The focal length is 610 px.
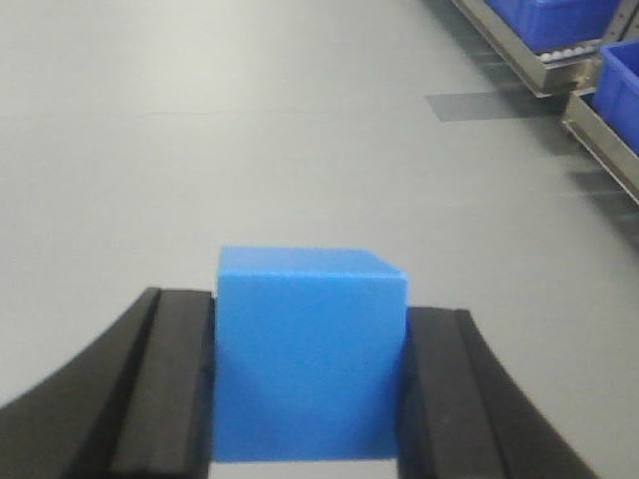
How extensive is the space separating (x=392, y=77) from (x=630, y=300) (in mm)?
889

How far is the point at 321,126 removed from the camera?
158.7 cm

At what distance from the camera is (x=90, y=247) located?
165.0 cm

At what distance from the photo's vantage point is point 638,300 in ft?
4.252

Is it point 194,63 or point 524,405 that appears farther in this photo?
point 194,63

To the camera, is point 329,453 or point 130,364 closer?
point 130,364

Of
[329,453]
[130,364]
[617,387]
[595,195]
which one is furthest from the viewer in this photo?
[595,195]

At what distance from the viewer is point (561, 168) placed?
158.2 cm

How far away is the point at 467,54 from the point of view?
6.357ft

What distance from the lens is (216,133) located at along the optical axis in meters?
1.501

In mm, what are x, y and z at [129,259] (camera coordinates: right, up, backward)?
(-483, -52, -1543)

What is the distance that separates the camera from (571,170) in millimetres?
1589

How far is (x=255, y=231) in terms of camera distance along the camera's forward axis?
4.409ft

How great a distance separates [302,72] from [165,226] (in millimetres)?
648

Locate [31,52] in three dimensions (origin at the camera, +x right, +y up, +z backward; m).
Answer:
(-0.808, 0.526, -1.681)

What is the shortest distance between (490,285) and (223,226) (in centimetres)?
57.7

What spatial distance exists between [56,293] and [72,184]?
0.289m

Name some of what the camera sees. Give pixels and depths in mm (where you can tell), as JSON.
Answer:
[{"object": "blue block", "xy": [305, 358], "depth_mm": 112}, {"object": "shelf", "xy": [623, 172]}]
